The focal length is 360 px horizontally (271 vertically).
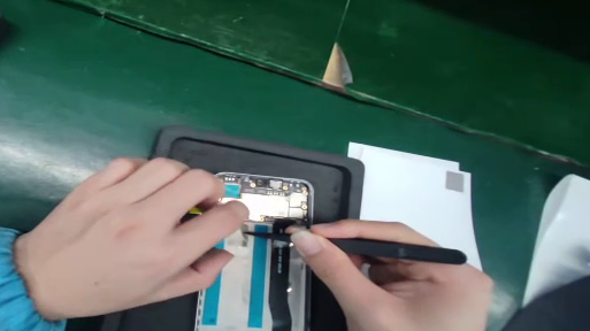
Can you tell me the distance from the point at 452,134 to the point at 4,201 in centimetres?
36.4

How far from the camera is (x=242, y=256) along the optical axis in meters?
0.260

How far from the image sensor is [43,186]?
213 mm

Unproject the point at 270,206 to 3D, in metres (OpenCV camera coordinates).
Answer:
(-0.019, 0.038, 0.271)

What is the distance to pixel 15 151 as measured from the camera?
208 mm

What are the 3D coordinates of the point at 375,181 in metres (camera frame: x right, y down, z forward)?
(0.057, 0.015, 0.336)

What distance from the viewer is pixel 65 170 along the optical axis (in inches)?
8.77

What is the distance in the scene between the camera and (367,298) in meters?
0.226

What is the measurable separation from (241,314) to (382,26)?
1.074ft

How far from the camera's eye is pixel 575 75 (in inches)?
17.46

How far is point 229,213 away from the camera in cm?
19.9

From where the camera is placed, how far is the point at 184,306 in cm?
23.8

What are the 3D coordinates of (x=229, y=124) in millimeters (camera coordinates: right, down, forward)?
(-51, -43, 287)

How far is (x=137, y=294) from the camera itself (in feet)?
0.566

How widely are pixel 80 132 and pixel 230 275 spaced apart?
168mm

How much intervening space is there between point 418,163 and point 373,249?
14.6cm
